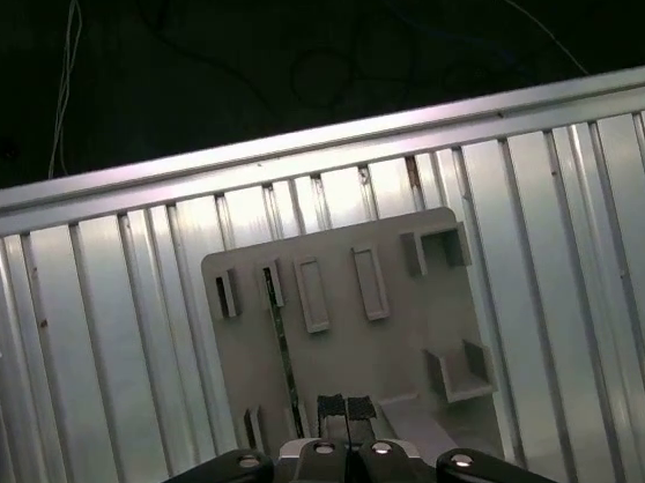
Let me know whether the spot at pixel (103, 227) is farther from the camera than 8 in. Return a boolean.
True
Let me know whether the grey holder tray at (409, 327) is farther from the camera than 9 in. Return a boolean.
True
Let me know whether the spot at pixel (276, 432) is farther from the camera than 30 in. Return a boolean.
False
